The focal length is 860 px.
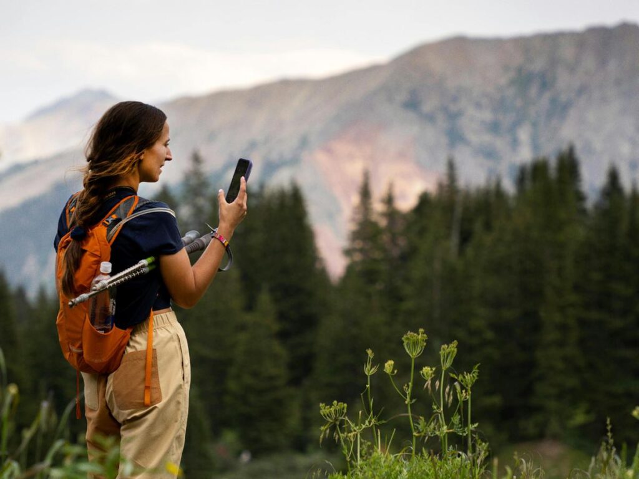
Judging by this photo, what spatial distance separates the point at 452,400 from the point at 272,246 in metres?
68.7

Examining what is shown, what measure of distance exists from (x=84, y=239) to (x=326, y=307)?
6720 centimetres

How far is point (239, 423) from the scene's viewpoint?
58125mm

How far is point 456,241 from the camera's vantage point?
75.2 metres

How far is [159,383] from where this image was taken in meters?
3.00

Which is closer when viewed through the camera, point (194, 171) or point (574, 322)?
point (574, 322)

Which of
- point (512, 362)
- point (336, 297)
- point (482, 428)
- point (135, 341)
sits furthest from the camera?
point (336, 297)

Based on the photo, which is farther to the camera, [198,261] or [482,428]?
[482,428]

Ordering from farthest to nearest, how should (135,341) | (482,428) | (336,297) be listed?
1. (336,297)
2. (482,428)
3. (135,341)

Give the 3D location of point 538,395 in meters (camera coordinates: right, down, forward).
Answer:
(13.04, 9.29, 51.38)

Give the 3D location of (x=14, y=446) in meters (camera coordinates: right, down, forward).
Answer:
(-13.52, 9.18, 38.34)

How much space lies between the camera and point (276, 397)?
188ft

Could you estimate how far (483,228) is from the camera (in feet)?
239

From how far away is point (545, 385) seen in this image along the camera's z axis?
5094cm

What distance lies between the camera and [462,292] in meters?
56.9

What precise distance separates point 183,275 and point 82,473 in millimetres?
775

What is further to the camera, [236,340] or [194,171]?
[194,171]

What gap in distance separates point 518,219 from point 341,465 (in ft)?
196

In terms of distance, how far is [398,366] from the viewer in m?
48.8

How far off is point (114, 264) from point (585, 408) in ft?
158

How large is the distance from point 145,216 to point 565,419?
4955 centimetres

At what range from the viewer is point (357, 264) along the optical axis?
67.8 metres

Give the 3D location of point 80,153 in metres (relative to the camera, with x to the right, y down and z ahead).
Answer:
(-0.88, -0.32, 3.17)
